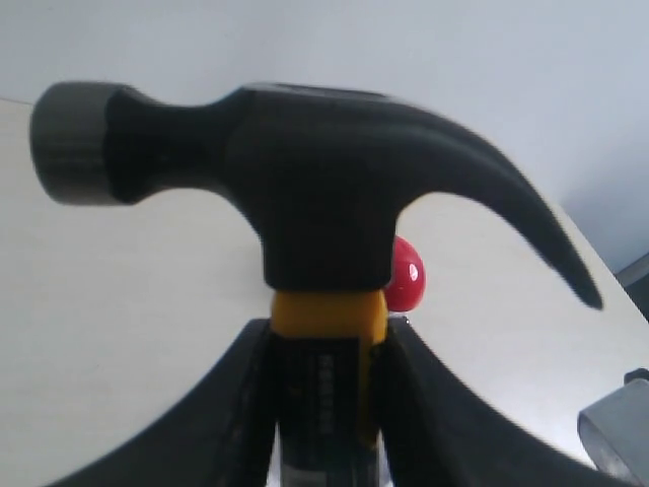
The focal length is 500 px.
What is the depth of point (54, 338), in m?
0.34
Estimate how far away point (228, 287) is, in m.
0.44
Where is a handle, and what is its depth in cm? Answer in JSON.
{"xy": [328, 326], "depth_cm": 9.5}
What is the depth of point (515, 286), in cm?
68.8
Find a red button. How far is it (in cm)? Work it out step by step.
Position in the image: (406, 277)
Opposite edges: (400, 311), (413, 247)
Size in pixels = sqrt((413 - 400)^2 + (311 - 247)^2) = 65 px
Actual size ≈ 6.8 cm
Distance from the camera = focal length * actual size / size in pixels = 500 * 6.8 / 65 = 52.3 cm
